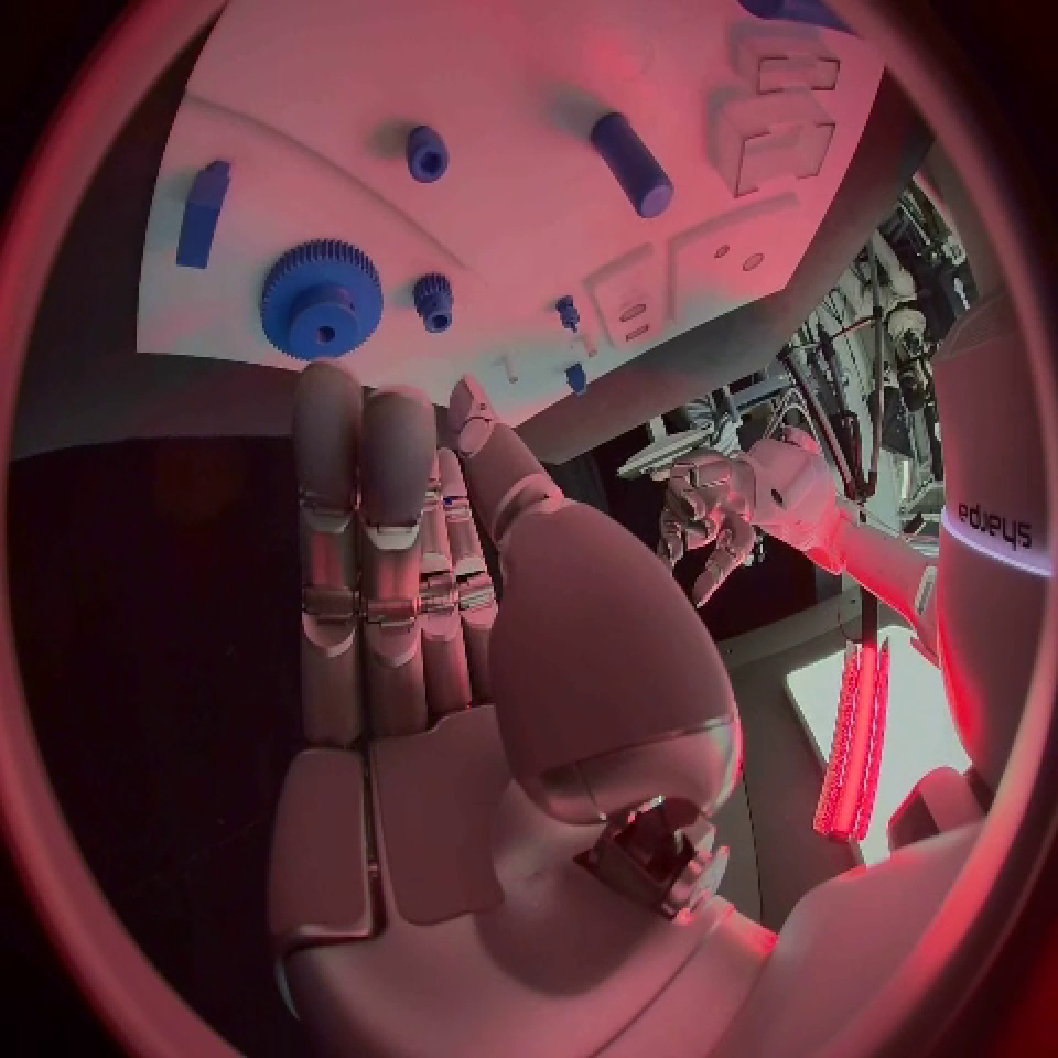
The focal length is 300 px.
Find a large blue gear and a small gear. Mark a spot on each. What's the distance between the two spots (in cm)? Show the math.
Large blue gear: at (322, 298), depth ~ 9.6 cm
Small gear: at (435, 298), depth ~ 13.4 cm
Difference in the image plane ~ 4.4 cm
Depth difference = 13.4 - 9.6 = 3.8 cm
Total distance = sqrt(difference in the image plane**2 + depth difference**2) = sqrt(4.4**2 + 3.8**2) = 5.8 cm
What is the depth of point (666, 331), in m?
0.273
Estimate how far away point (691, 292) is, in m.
0.205
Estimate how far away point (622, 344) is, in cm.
26.6
